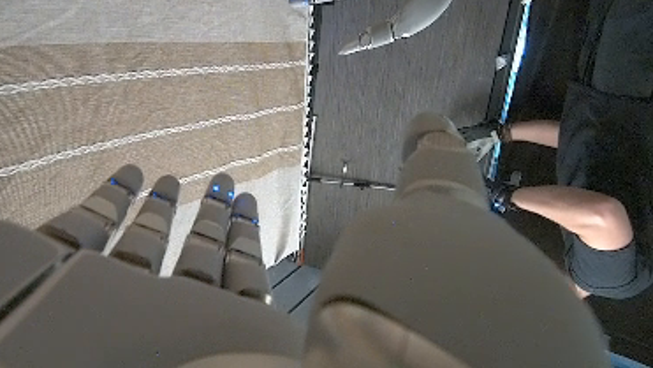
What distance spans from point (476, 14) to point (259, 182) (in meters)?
1.323

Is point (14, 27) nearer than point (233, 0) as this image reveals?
Yes

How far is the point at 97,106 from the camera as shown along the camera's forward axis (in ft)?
2.009

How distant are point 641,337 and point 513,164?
0.827 metres

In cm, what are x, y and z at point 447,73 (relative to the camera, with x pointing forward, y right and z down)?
(196.4, 53.5, -47.7)

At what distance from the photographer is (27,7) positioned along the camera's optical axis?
1.615ft

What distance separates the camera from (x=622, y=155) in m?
1.348

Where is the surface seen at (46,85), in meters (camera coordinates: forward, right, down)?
(0.534, -0.433, -0.142)

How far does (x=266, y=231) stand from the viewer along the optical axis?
113.4 centimetres

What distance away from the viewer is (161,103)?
726 mm

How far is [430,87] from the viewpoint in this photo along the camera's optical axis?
2004 mm

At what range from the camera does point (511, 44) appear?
183.2 cm

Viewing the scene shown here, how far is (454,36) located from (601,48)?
0.688 meters

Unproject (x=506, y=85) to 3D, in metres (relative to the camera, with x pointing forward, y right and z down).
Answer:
(1.890, 0.749, -0.397)

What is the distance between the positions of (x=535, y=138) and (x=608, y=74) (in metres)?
0.581

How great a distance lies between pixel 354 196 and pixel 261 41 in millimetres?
1405

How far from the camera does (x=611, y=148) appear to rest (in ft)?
4.461

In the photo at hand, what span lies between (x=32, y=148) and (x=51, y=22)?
182 millimetres

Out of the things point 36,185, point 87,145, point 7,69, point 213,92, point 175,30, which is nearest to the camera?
point 7,69

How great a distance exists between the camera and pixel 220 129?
2.902 feet

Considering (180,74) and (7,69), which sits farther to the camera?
(180,74)

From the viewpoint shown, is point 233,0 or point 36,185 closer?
point 36,185

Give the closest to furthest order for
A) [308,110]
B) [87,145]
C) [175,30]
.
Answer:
[87,145], [175,30], [308,110]
